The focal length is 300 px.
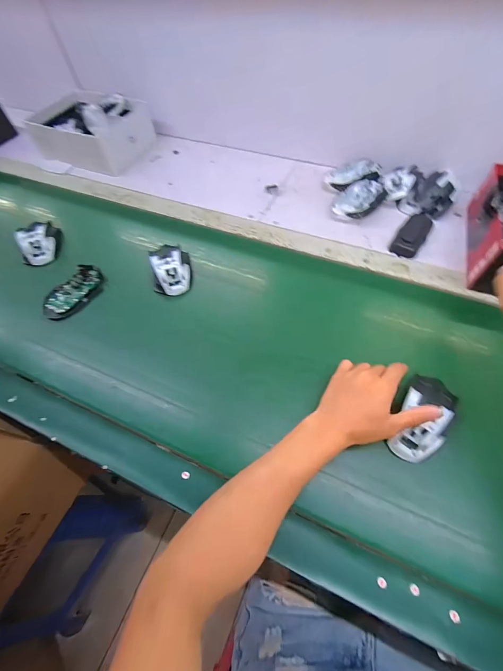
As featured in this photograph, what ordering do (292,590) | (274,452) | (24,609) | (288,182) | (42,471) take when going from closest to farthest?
(274,452), (292,590), (42,471), (288,182), (24,609)

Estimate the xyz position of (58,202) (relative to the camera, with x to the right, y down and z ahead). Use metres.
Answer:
(-0.453, -0.312, 0.697)

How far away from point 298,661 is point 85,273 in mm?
669

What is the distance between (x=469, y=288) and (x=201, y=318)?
0.451 metres

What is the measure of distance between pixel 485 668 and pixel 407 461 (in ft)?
0.580

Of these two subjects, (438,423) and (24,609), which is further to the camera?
(24,609)

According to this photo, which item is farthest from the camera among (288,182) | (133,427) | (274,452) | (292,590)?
(288,182)

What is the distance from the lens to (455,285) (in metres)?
0.502

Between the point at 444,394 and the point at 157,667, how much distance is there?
394 mm

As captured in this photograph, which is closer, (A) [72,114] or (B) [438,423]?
(B) [438,423]

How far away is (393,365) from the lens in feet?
1.256

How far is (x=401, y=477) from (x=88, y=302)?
21.33 inches

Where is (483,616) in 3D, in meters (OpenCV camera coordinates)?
(0.223, 0.271, 0.286)

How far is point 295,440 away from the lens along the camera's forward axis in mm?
336

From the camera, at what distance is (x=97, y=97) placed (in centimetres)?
77.0

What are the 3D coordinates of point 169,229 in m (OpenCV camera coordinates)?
(-0.168, -0.218, 0.609)

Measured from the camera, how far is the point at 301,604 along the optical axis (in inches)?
16.99

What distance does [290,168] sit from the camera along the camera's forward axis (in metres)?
0.698

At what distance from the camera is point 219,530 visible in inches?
11.51

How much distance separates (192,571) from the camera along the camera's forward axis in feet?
0.876

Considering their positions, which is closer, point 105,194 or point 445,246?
point 445,246

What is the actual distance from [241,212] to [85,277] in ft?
1.109

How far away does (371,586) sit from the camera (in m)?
0.310
